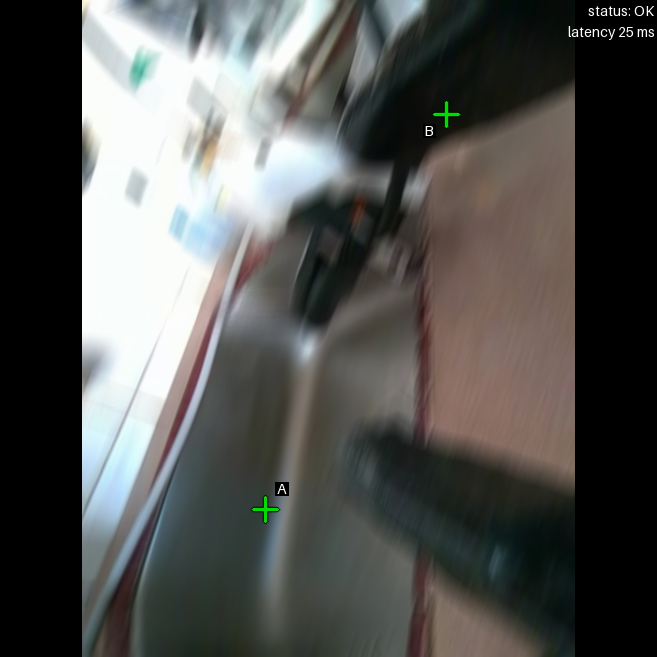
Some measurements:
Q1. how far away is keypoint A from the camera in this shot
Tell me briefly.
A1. Depth: 45.6 centimetres.

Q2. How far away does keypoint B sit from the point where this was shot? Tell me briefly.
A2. Roughly 7.9 centimetres from the viewpoint.

